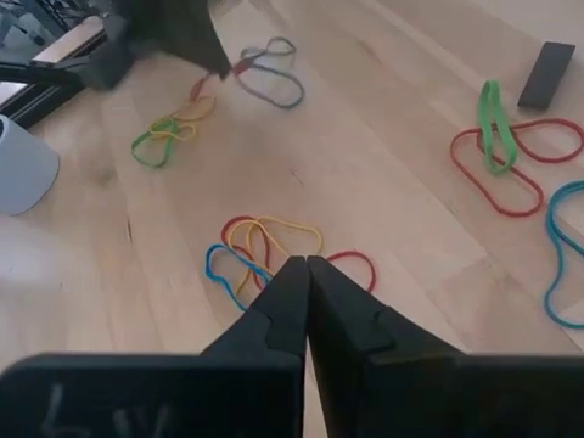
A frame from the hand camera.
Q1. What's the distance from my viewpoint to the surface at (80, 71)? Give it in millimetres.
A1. About 520 mm

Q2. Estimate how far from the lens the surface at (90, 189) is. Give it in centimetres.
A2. About 42.7 cm

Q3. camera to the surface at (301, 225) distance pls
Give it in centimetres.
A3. About 31.3 cm

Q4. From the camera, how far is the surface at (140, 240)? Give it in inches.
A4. About 14.4 in

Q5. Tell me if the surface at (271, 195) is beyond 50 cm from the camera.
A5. Nope

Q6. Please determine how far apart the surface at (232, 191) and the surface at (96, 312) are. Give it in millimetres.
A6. About 164 mm

